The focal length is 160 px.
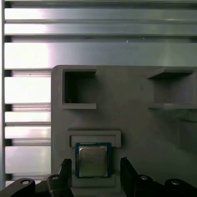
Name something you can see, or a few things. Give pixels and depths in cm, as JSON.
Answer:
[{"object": "cpu", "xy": [93, 160], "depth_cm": 16.6}]

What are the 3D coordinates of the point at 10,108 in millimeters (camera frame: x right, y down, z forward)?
(-103, 12, 182)

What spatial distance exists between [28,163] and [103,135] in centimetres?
9.3

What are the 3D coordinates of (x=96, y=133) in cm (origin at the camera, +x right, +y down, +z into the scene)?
(-0.2, 3.7, 17.1)

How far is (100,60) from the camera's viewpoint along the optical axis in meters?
0.189

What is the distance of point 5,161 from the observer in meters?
0.176

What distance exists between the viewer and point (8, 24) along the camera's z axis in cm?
18.1

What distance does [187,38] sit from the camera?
0.663ft

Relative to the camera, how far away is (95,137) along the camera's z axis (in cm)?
17.1

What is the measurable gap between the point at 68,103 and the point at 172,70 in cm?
10.1

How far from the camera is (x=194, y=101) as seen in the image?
0.152 m

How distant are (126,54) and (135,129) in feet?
0.287

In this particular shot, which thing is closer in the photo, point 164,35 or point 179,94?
point 179,94

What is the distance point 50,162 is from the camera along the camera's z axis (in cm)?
18.1

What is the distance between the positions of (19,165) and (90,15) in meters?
0.193

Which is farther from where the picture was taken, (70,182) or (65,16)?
(65,16)

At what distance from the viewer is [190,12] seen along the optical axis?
20.2 centimetres

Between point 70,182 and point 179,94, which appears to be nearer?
point 70,182
